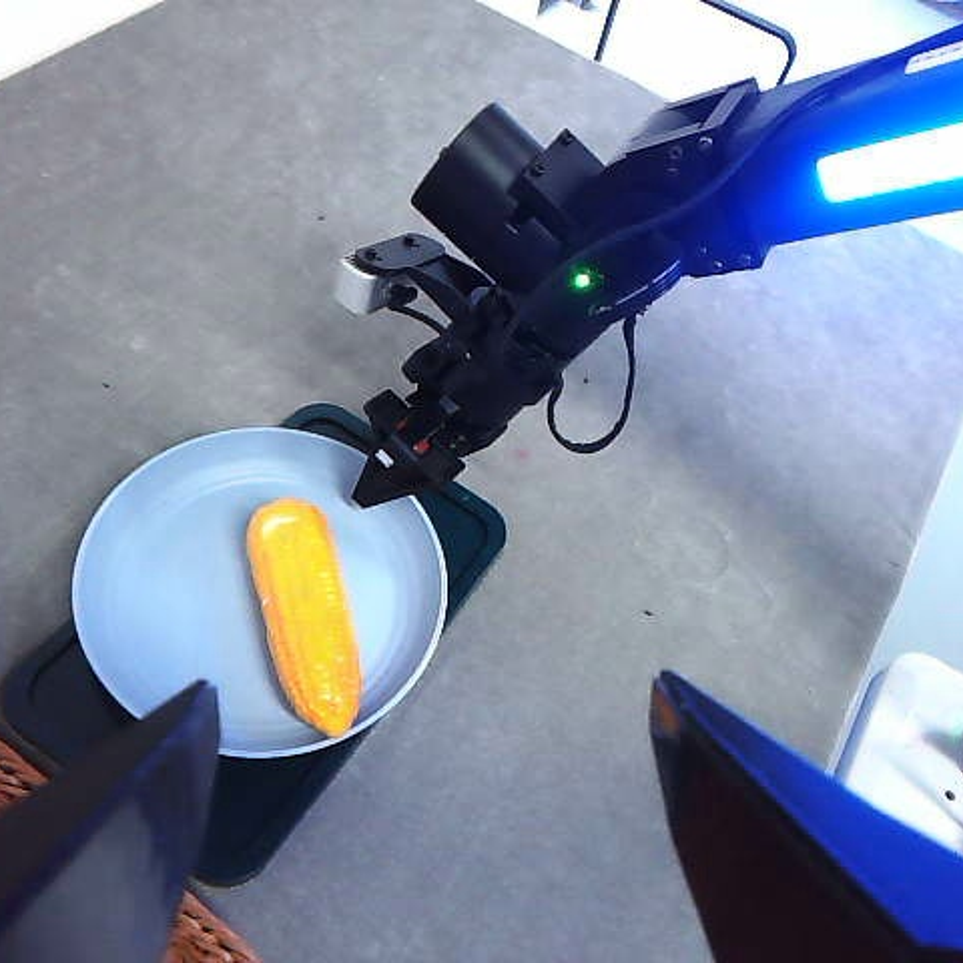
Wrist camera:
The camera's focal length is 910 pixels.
The real-world length of the orange-yellow corn @ (305, 612) comes to approximately 13.5cm.
The physical width of the orange-yellow corn @ (305, 612) comes out to 4.7cm.
Looking through the camera, the orange-yellow corn @ (305, 612) is about 48.5cm away.
Straight-line distance, the light-blue plate @ (153, 582) to the flat black tray @ (474, 530): 19.7cm.
